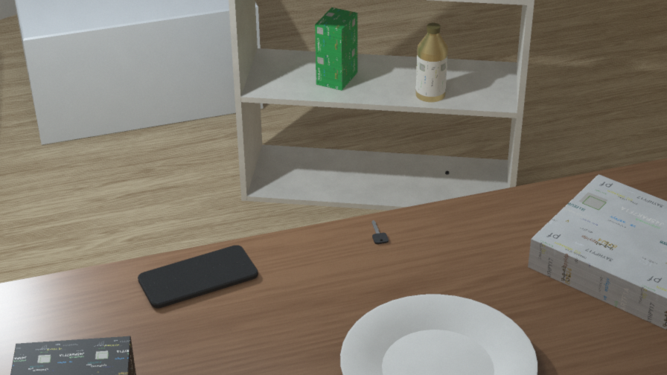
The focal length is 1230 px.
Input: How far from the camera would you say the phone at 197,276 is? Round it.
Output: ~1.6 metres
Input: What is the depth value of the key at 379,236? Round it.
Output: ~1.6 metres
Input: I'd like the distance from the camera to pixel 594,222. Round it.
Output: ~1.6 metres
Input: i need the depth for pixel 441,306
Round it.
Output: ~1.5 metres
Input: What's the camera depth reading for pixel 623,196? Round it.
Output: ~1.6 metres
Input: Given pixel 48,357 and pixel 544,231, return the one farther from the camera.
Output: pixel 544,231
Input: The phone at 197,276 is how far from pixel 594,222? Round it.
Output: ~0.5 metres
